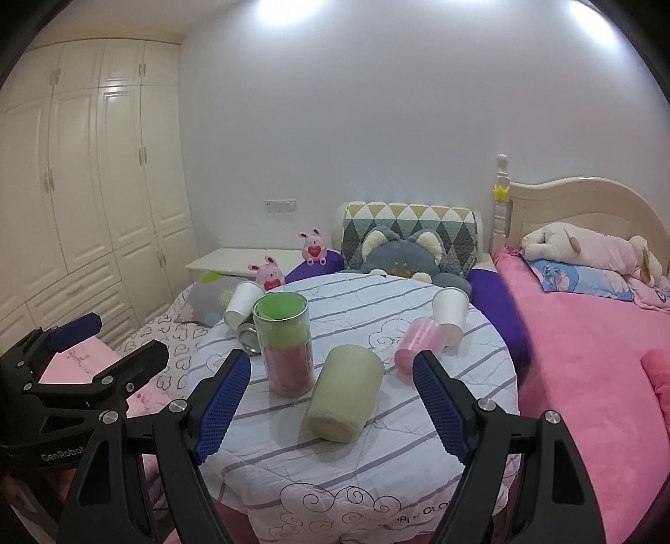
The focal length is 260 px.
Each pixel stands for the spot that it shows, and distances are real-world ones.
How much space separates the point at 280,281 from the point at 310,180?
81.6 cm

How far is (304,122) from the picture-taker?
1268 mm

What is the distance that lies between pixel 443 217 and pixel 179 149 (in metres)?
2.049

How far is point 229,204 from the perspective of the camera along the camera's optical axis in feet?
5.647

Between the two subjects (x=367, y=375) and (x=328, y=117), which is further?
(x=328, y=117)

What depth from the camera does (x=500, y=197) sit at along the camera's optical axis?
1.000 m

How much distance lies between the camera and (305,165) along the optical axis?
1392 mm

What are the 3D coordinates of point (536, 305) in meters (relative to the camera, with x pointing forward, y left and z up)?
(0.700, -0.729, -0.065)

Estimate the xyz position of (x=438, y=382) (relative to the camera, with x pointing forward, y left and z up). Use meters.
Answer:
(0.088, -0.041, -0.037)

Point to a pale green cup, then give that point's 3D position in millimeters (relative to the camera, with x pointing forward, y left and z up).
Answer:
(346, 398), at (254, -17, -117)

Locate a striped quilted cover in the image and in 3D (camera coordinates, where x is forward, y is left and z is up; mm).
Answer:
[356,460], at (234, -29, -189)

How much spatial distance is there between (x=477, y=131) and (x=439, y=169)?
0.301 metres

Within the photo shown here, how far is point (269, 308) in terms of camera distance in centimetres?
31.3

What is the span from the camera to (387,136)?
45.12 inches

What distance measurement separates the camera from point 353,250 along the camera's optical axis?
1.255 meters

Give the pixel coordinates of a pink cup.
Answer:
[419, 347]

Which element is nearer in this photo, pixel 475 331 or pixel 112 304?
pixel 475 331

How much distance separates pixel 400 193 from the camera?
126.7cm

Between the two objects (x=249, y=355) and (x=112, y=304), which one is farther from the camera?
(x=112, y=304)

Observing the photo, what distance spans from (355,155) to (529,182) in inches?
37.27

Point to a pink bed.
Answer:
[595,356]
